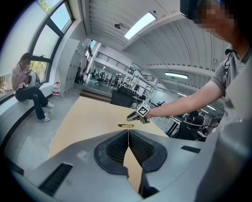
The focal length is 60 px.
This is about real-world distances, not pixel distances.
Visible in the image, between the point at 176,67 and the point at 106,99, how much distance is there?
3553mm

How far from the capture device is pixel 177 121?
5.205 feet

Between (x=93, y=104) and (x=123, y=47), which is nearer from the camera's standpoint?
(x=93, y=104)

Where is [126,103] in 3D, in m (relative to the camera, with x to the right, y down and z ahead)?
(0.001, 0.046, 1.300)

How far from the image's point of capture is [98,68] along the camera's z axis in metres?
4.455

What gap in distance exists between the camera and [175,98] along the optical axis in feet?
13.629

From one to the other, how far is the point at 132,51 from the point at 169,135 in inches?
168.37

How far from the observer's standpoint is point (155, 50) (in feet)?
6.016

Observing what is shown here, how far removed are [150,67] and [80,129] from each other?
405.9 centimetres

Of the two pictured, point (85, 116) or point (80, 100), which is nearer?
point (85, 116)

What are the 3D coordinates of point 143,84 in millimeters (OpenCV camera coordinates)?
(1314, -1339, 4552)

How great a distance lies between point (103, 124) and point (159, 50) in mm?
2850

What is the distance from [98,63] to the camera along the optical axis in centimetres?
433.8

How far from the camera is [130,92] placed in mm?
1326

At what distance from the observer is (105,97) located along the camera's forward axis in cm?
291.9

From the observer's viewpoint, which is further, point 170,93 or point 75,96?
point 170,93

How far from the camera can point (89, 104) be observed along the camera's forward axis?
0.585m

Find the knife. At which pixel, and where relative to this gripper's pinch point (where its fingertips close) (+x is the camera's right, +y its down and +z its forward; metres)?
(126, 125), offset (-0.011, 0.174, 0.420)
